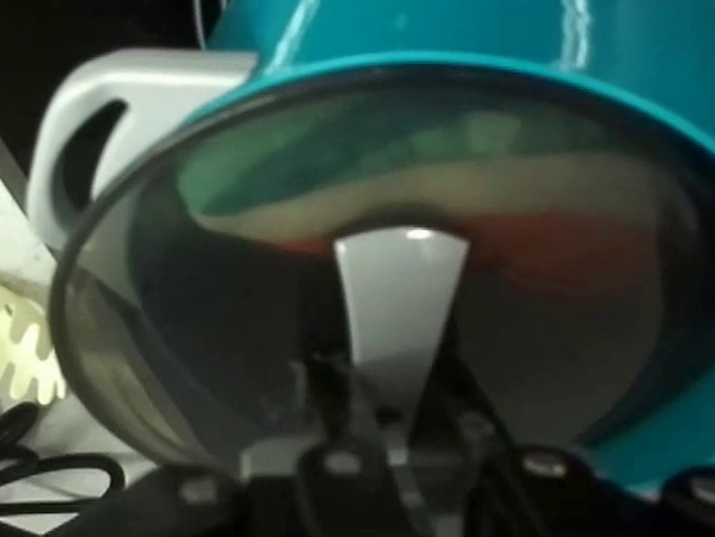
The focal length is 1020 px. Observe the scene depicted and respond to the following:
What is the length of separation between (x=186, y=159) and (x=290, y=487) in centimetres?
4.6

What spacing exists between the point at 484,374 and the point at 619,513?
0.052 m

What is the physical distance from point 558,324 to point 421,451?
2.8cm

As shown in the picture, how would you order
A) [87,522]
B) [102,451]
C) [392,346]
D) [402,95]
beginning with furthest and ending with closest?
[102,451], [392,346], [402,95], [87,522]

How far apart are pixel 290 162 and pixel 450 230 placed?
25 millimetres

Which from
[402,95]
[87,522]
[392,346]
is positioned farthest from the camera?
[392,346]

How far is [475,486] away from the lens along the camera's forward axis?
0.136 meters

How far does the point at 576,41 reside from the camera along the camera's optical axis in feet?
0.449

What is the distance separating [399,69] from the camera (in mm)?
131

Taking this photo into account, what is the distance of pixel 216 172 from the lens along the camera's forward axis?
0.141 meters

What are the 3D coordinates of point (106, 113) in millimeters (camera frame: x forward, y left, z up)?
(159, 40, 25)

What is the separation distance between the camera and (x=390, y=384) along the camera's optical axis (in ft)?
0.517

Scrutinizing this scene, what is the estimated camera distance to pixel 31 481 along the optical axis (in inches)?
17.23

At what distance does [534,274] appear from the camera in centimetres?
15.3

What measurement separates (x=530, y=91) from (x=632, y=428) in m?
0.072

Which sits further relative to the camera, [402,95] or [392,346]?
[392,346]

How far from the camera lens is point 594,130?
13.6 centimetres

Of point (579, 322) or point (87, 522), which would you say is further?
point (579, 322)

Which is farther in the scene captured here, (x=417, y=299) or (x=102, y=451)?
(x=102, y=451)

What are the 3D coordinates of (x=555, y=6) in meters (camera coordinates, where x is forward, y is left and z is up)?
(0.142, -0.025, 0.035)

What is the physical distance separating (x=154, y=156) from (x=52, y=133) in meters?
0.028

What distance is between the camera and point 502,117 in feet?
0.444

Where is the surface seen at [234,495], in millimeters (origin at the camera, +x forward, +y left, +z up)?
(119, 14, -27)
